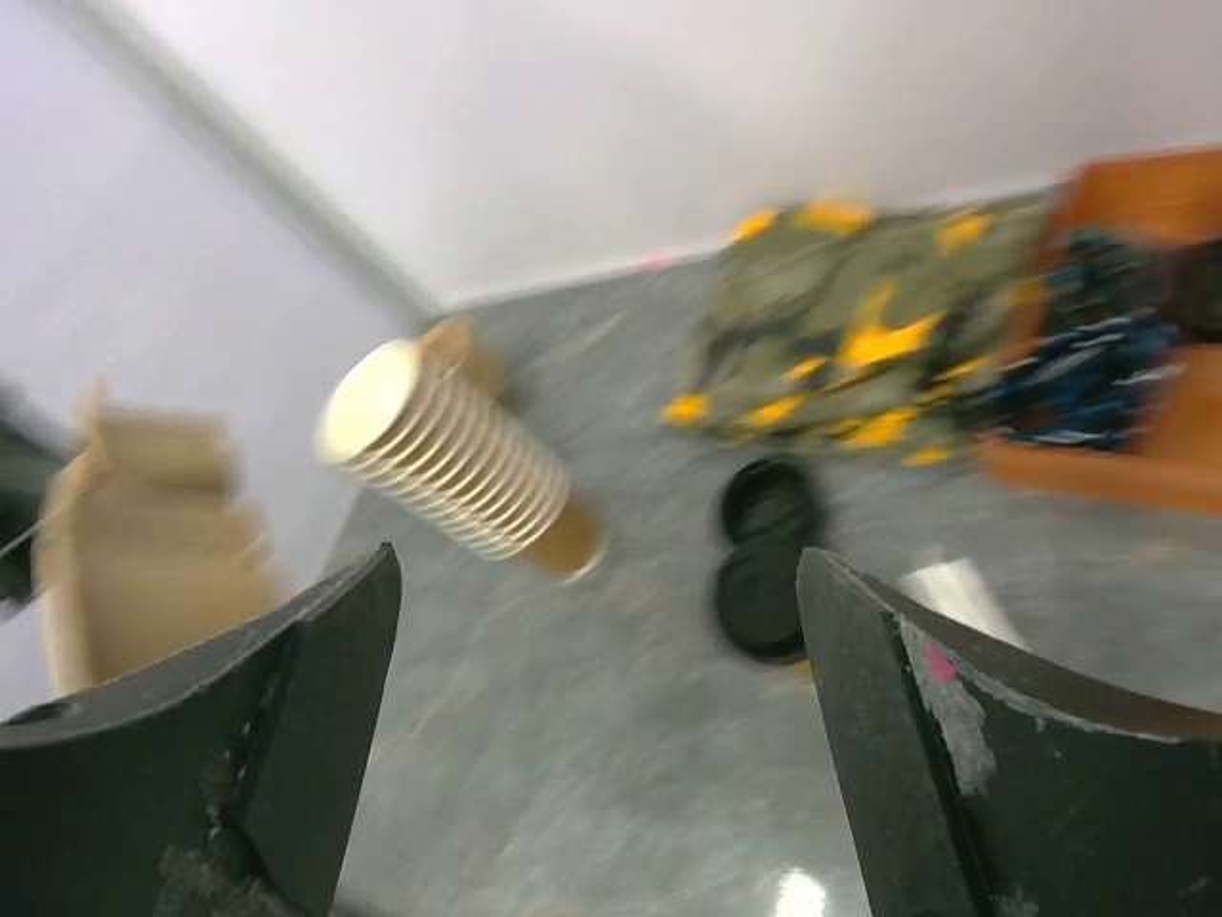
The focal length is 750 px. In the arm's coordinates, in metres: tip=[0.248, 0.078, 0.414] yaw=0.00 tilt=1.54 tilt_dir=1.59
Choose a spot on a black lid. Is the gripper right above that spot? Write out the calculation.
Black lid: pixel (757, 577)
Going straight down, the gripper lands at: (965, 869)
Offset right in the image ~ -0.063 m
Offset up in the image ~ 0.156 m
Image right, in the arm's axes = (cos(yaw), sin(yaw)) = (cos(0.00), sin(0.00)) = (1.000, 0.000)
Image up, in the arm's axes = (-sin(yaw), cos(yaw)) = (0.000, 1.000)
Move = offset right * image right + offset up * image up = -0.063 * (1.000, 0.000) + 0.156 * (0.000, 1.000) = (-0.063, 0.156) m
Target = tip + move = (0.248, 0.078) + (-0.063, 0.156) = (0.185, 0.234) m
Length of the move = sqrt((-0.063)**2 + 0.156**2) = 0.168 m
Lined up (within 0.02 m)? 0.168 >= 0.02, so no
